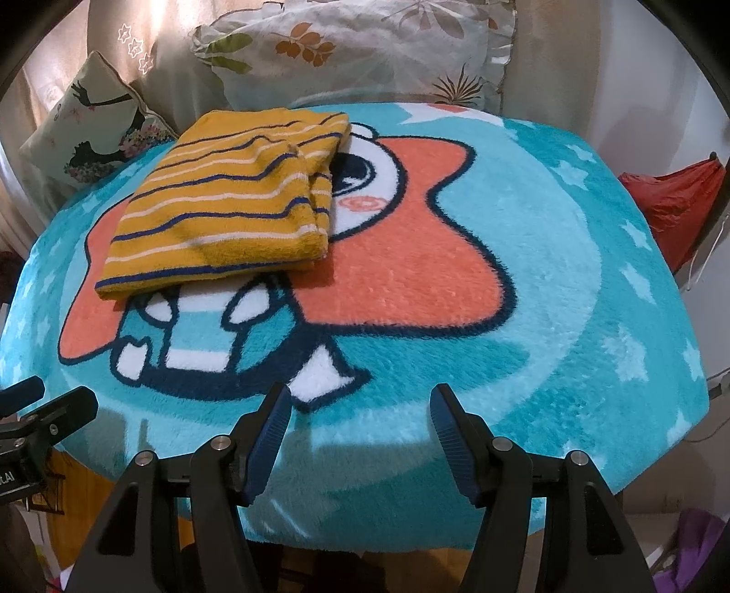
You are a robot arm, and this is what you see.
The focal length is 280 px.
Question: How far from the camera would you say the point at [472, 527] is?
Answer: about 0.106 meters

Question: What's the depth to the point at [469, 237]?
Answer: about 0.195 meters

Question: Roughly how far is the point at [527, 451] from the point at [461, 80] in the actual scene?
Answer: about 0.462 meters

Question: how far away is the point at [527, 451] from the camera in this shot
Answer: about 0.122 meters

